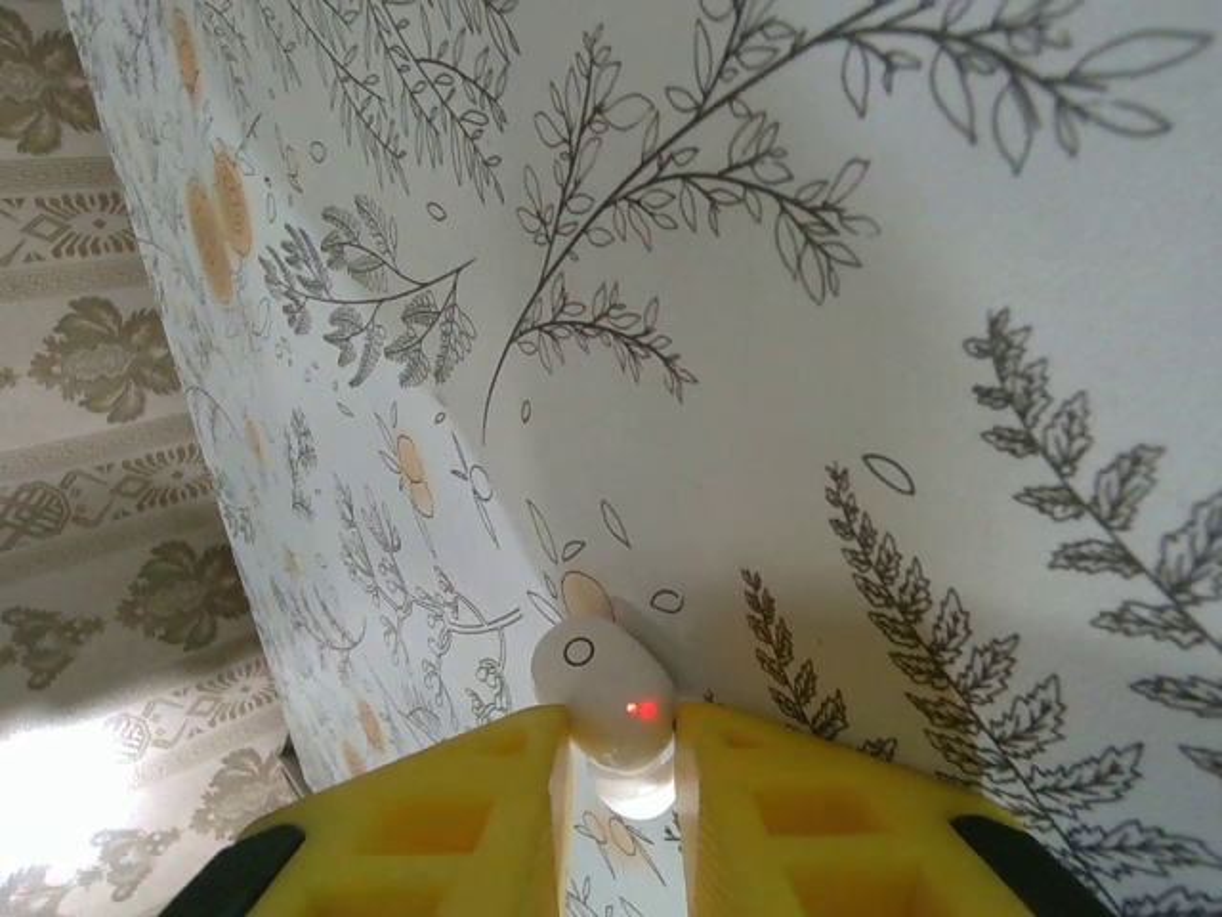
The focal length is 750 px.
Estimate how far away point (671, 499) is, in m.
0.088
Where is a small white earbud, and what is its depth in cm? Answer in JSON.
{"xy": [592, 667], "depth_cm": 9.9}
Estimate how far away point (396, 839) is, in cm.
6.9
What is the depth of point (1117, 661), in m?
0.053
